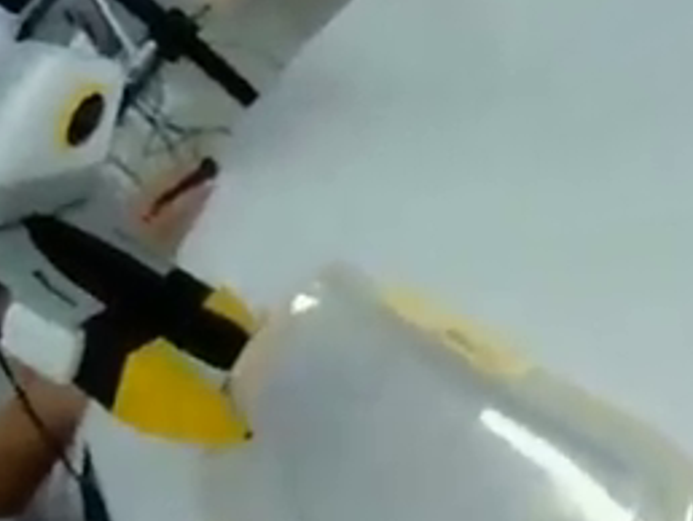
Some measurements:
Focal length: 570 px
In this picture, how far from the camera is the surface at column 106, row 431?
around 505 millimetres
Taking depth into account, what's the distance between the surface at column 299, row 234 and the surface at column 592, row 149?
around 217 millimetres
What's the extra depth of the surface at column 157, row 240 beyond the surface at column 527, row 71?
around 257 millimetres
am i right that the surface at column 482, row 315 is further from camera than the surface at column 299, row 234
nope
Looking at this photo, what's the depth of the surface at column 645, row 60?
around 285 millimetres
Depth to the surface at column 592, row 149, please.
around 269 millimetres
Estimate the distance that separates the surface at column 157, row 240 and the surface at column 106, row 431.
around 205 millimetres
